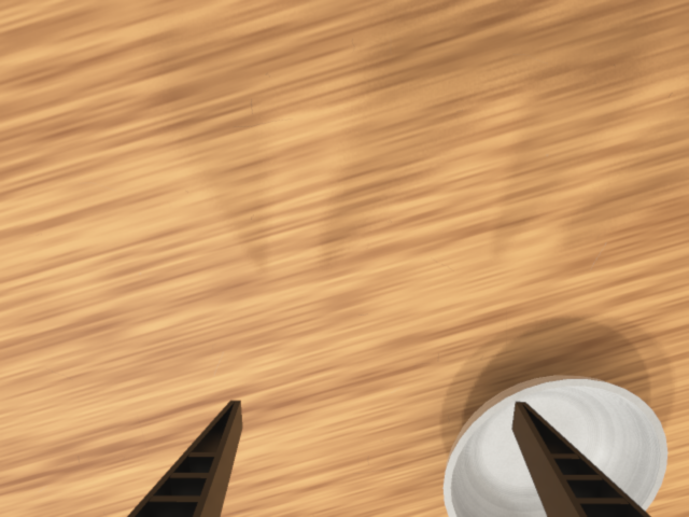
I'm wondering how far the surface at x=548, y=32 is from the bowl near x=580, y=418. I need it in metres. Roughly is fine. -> 0.16m.
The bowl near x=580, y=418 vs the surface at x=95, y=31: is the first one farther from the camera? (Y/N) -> Y.
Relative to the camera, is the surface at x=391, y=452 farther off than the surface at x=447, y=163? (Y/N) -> Y.
